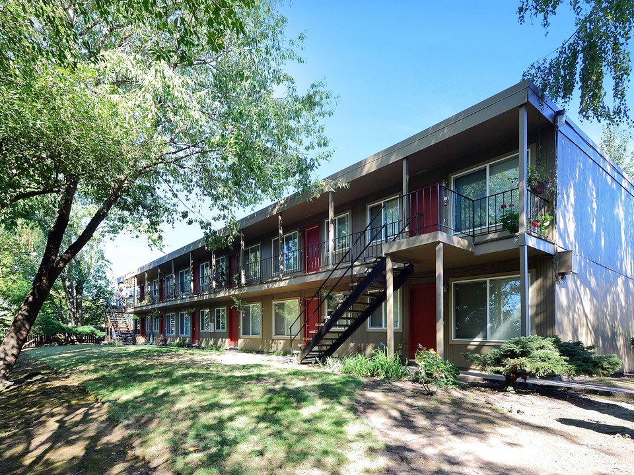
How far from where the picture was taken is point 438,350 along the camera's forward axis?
27.3 ft

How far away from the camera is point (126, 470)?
4783 millimetres

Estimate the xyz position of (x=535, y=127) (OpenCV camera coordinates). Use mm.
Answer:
(4822, -2421, 9313)

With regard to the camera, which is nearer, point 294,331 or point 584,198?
point 584,198

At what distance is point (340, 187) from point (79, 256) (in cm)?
2828

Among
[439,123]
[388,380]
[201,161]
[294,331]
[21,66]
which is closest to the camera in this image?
[21,66]

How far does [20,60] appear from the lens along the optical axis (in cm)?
632

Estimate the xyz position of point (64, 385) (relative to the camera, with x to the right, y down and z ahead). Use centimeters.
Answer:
(-594, 349, 1003)

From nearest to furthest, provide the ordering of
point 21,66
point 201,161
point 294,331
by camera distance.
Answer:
point 21,66 → point 201,161 → point 294,331

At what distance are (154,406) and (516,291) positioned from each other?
7757 mm

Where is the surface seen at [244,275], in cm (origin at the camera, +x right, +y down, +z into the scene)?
(-308, 160, 1796)

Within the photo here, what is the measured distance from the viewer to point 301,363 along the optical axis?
1108cm

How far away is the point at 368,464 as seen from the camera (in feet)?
14.1

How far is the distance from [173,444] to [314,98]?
10.4 metres

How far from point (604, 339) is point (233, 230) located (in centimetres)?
1048

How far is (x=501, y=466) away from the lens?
13.6ft

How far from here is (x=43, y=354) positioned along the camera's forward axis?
1831 centimetres

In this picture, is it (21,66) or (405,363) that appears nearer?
(21,66)

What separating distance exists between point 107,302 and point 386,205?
31852mm

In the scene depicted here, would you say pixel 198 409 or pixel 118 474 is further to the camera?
pixel 198 409

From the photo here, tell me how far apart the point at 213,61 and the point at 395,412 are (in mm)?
10152

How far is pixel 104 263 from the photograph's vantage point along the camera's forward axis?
3721 cm

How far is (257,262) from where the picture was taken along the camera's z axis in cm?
1919
